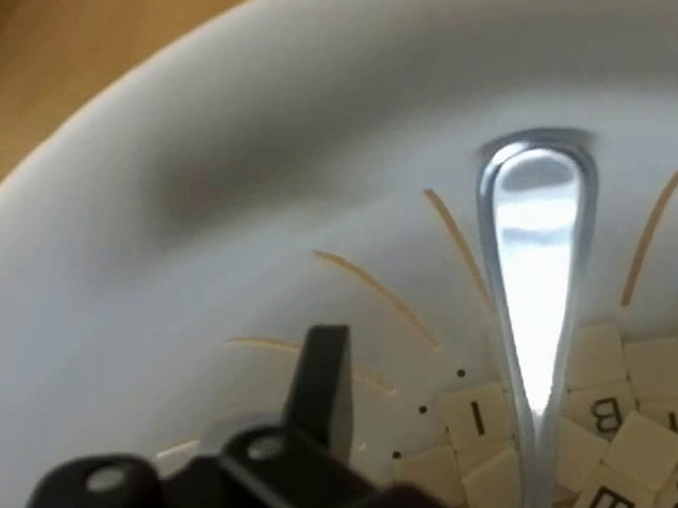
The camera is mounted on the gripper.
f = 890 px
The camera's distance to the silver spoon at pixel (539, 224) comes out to 6.9 inches.
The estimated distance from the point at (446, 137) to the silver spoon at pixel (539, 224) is 1.2 inches.
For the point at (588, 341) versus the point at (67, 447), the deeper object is the point at (588, 341).
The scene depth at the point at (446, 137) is 6.3 inches.
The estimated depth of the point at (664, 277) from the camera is 9.6 inches.
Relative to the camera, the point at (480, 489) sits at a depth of 10.5 inches.
